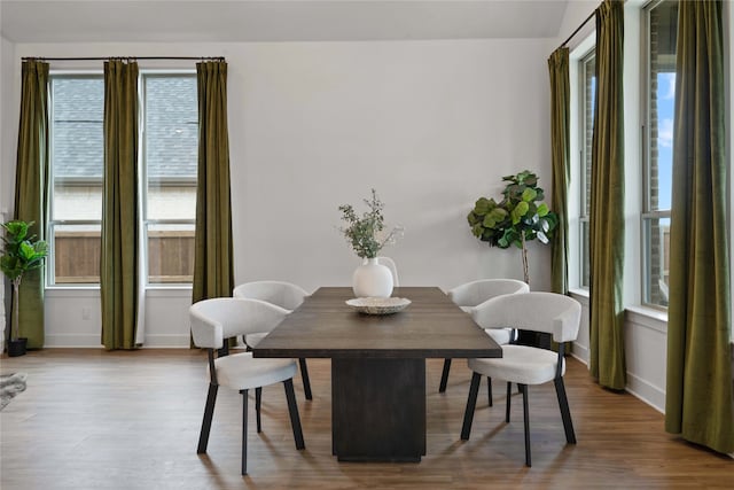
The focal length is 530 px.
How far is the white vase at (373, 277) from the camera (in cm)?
310.4
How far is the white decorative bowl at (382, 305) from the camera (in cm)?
284.2
